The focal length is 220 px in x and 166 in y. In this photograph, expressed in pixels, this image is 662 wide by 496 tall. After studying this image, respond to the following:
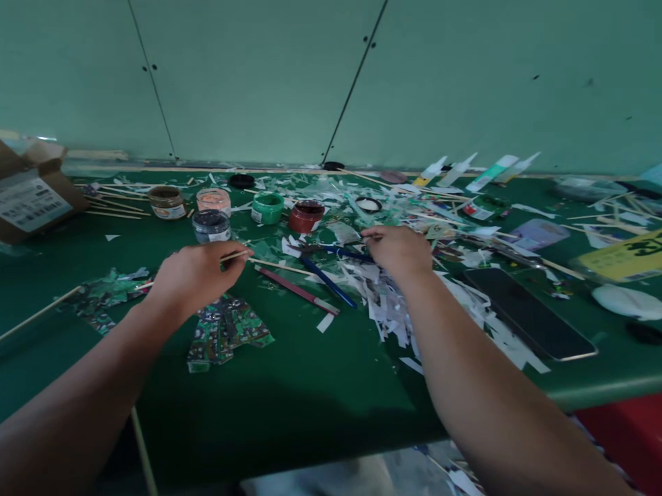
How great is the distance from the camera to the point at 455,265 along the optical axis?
1.433ft

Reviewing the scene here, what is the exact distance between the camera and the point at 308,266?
0.332 metres

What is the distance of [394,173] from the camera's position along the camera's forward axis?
0.665 meters

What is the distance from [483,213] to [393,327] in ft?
1.352

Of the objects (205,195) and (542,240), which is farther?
(542,240)

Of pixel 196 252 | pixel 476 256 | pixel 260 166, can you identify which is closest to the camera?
pixel 196 252

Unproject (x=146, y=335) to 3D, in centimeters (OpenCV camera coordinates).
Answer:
(-14.9, 9.8, 14.9)

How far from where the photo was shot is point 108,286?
0.693 feet

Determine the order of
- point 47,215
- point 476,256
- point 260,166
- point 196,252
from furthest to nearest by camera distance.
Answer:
point 260,166, point 476,256, point 47,215, point 196,252

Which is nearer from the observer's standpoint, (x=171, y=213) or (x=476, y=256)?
(x=171, y=213)

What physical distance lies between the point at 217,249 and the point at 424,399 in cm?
28.9

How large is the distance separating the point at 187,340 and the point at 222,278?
0.327 ft

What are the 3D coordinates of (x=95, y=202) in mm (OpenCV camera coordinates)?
(-391, -104, 287)

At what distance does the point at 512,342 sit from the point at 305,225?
0.331 metres

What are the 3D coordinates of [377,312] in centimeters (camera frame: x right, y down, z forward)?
(5.5, 10.9, 31.0)

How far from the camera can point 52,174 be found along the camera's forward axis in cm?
20.9

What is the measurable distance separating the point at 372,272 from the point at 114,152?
65.5 cm

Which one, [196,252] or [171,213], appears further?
[171,213]

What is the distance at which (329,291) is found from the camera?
1.033ft

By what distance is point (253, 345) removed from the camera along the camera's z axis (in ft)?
0.698

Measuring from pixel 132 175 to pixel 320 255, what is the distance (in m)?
0.439

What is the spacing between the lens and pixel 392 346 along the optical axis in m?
0.285

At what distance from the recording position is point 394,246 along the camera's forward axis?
1.072 feet
